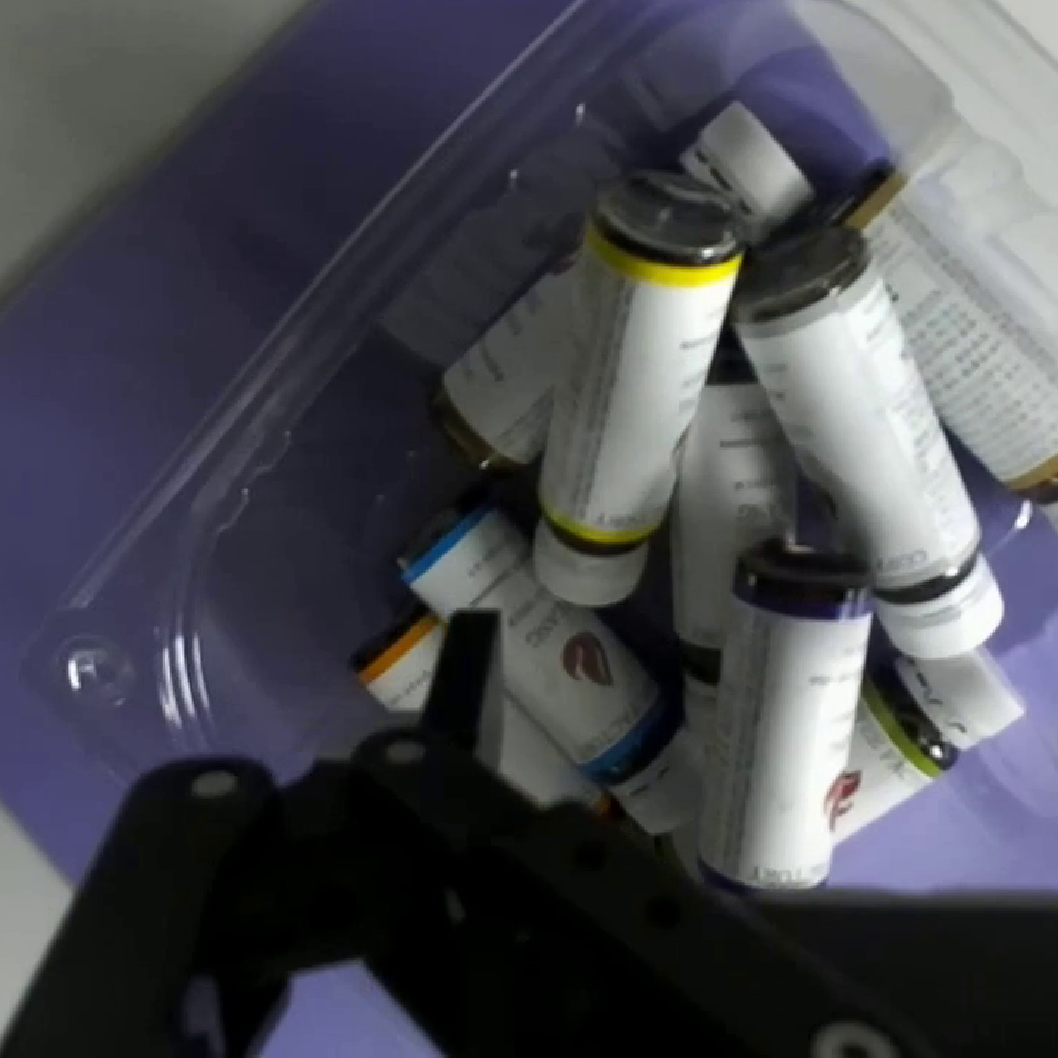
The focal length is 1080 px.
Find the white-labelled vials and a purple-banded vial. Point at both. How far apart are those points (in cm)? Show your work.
White-labelled vials: at (632, 397), depth ≈ 16.9 cm
Purple-banded vial: at (786, 736), depth ≈ 17.9 cm
Difference in the image plane ≈ 6.1 cm
Depth difference = 17.9 - 16.9 = 1.0 cm
Straight-line distance = sqrt(difference in the image plane^2 + depth difference^2) = sqrt(6.1^2 + 1.0^2) = 6.2 cm
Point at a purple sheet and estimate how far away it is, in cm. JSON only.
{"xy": [12, 440], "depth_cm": 24.4}
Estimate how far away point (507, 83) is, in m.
0.204
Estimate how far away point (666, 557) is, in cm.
21.7
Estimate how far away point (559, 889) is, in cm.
8.7
